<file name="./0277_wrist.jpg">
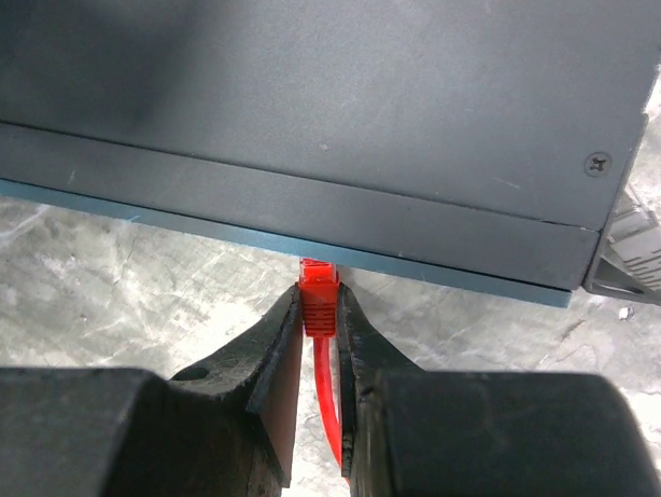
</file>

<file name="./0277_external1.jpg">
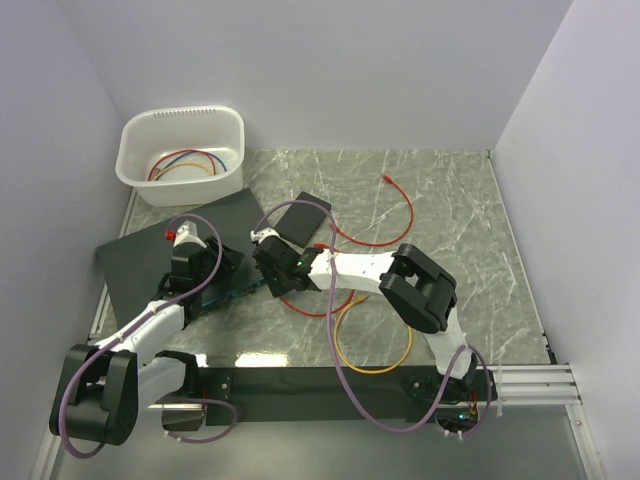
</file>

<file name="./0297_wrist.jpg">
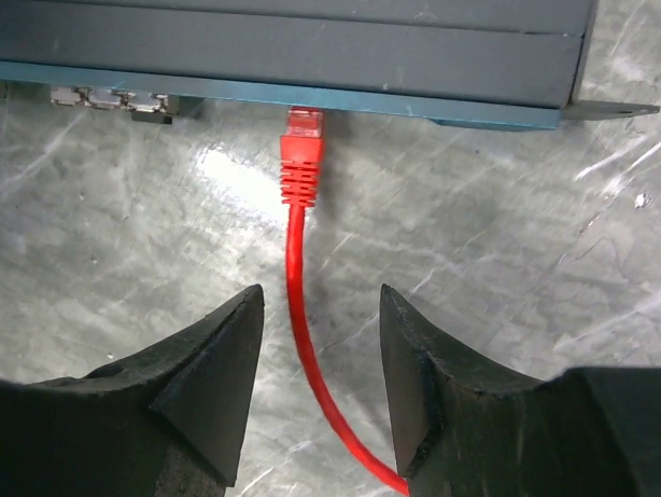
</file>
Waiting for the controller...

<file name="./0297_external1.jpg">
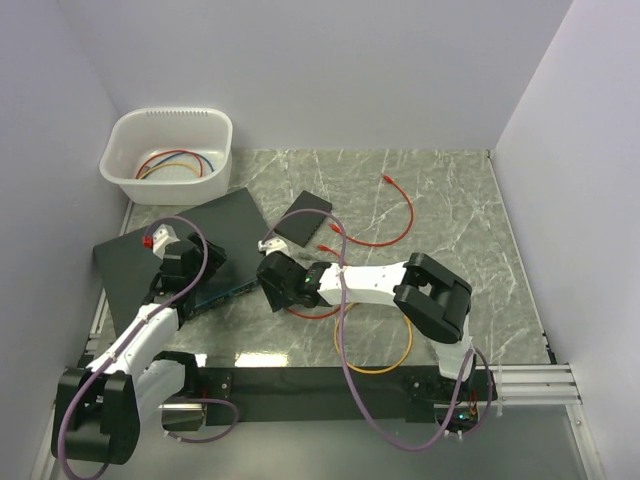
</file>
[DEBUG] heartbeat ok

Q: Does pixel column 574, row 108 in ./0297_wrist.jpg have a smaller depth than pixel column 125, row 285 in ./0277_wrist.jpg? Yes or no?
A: yes
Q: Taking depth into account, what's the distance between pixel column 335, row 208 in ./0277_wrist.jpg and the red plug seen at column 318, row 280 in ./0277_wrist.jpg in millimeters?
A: 41 mm
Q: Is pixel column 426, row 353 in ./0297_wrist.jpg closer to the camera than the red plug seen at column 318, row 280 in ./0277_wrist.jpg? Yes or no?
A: yes
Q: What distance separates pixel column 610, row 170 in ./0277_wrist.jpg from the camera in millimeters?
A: 92 mm
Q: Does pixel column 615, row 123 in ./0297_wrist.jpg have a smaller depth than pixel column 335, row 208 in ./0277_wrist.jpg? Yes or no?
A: no
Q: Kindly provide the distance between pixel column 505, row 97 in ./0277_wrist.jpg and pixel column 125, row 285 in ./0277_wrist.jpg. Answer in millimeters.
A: 153 mm
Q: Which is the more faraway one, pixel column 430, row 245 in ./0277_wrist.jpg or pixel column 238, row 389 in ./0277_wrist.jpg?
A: pixel column 430, row 245 in ./0277_wrist.jpg
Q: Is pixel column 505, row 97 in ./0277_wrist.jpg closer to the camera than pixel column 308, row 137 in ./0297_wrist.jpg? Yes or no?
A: yes
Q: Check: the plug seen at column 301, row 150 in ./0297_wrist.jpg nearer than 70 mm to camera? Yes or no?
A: no
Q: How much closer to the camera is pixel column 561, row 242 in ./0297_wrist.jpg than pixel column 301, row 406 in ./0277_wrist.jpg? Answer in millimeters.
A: 27 mm
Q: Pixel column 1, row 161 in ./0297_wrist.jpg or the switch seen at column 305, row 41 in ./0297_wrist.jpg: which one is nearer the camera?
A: the switch seen at column 305, row 41 in ./0297_wrist.jpg
